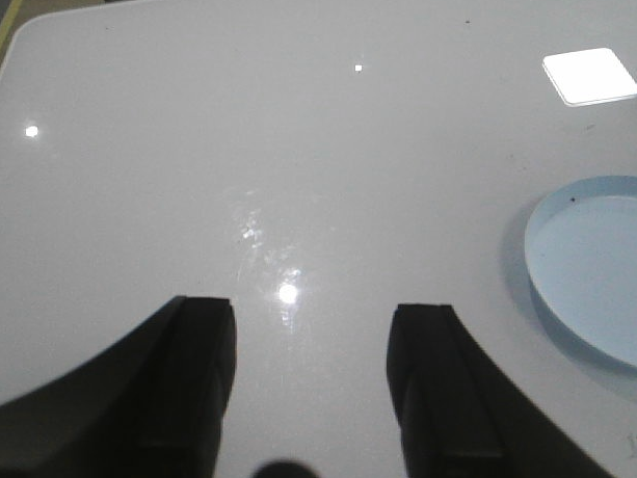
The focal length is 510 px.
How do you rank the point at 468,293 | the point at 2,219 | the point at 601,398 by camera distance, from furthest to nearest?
the point at 2,219 → the point at 468,293 → the point at 601,398

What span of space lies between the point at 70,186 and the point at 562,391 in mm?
504

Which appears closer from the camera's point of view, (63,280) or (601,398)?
(601,398)

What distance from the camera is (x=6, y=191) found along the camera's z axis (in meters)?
0.551

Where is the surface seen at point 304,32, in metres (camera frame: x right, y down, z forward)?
(-0.018, -0.275, 0.672)

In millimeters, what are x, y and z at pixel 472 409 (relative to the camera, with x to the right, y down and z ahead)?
(24, 27, 83)

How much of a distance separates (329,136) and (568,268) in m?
0.269

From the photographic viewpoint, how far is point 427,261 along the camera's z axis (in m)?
0.455

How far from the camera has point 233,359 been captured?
0.117m

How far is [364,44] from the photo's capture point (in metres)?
0.645

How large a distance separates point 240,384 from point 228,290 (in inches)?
3.43

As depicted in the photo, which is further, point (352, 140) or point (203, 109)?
point (203, 109)

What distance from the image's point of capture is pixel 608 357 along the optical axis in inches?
15.02

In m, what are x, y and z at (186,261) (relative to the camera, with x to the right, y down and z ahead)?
(-0.124, 0.021, 0.478)

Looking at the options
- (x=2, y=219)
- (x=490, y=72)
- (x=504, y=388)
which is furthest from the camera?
(x=490, y=72)

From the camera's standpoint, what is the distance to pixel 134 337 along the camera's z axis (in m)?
0.095

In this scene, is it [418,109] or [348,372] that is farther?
[418,109]

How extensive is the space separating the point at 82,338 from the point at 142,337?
39.2 centimetres

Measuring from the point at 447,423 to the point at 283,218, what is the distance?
42.3 cm

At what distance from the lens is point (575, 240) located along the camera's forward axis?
45.0cm

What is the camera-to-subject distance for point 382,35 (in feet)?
2.138

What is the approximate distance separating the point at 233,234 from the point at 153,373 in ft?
1.332

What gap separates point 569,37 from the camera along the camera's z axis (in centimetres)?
61.4
